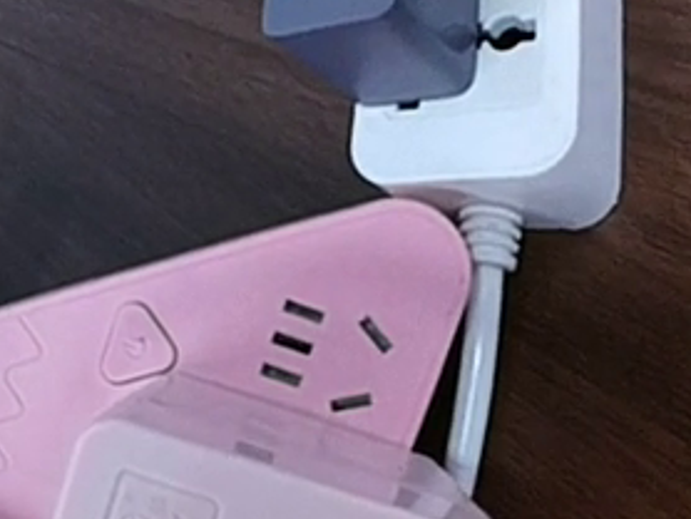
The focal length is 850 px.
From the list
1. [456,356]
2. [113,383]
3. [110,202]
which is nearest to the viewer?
[113,383]

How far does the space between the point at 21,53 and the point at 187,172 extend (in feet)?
0.405

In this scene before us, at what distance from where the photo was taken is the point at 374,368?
153 millimetres

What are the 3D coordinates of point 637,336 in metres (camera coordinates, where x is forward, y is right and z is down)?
(0.163, 0.059, 0.014)

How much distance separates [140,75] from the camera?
26.7 cm

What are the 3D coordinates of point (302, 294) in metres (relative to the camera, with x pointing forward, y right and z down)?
(0.152, -0.008, 0.006)

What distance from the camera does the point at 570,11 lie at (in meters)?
0.154

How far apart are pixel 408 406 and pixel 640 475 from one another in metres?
0.049

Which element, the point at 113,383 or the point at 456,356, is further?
the point at 456,356

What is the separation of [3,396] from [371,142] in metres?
0.088

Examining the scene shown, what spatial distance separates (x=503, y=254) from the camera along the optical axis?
0.547 ft

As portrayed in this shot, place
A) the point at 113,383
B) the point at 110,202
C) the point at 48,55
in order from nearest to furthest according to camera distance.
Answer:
the point at 113,383 < the point at 110,202 < the point at 48,55

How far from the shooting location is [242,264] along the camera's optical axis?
0.493 ft

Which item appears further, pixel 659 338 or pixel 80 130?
pixel 80 130

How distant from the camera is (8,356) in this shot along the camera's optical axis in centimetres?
14.6

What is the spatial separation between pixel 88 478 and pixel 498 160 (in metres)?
0.096

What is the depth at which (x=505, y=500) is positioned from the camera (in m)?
0.168

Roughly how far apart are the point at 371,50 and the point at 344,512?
3.36 inches

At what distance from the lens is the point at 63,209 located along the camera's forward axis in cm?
27.1

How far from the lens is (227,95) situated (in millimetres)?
242

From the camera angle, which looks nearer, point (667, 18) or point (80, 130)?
point (667, 18)

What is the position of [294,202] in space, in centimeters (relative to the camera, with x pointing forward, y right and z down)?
(21.9, -1.3, -1.5)

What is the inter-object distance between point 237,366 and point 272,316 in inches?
0.43
